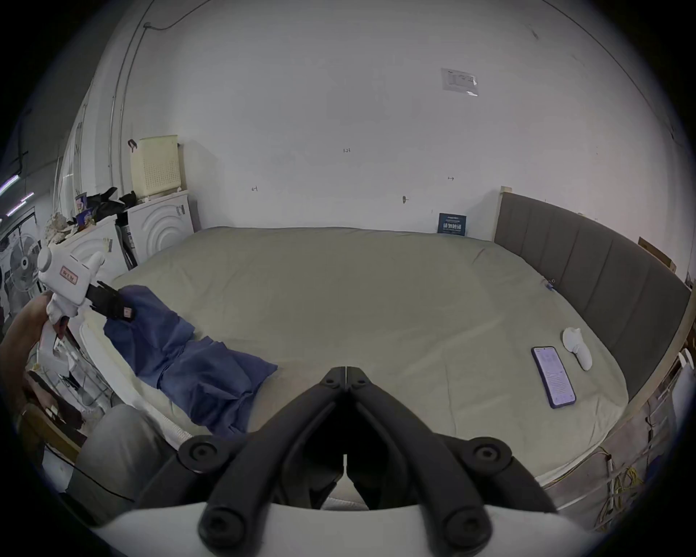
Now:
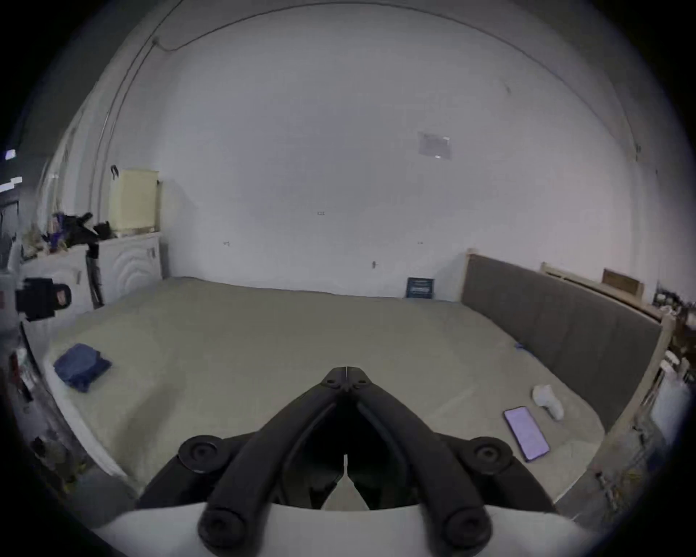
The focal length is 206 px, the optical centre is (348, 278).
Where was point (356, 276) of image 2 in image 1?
[385, 211]
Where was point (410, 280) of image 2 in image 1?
[442, 215]
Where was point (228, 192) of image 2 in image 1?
[250, 141]
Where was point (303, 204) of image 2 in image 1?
[327, 143]
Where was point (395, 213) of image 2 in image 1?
[423, 148]
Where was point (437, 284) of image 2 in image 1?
[469, 222]
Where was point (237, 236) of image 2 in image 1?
[264, 181]
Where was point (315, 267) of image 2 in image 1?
[344, 204]
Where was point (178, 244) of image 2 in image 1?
[206, 198]
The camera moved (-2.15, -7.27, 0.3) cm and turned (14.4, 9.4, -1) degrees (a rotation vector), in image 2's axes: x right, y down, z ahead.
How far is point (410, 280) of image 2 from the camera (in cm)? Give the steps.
Match in image 1: (442, 215)
Lens distortion: too large to triangulate
Depth ≈ 123.5 cm
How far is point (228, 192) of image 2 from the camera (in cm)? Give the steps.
Match in image 1: (250, 141)
Lens distortion: too large to triangulate
Depth ≈ 113.0 cm
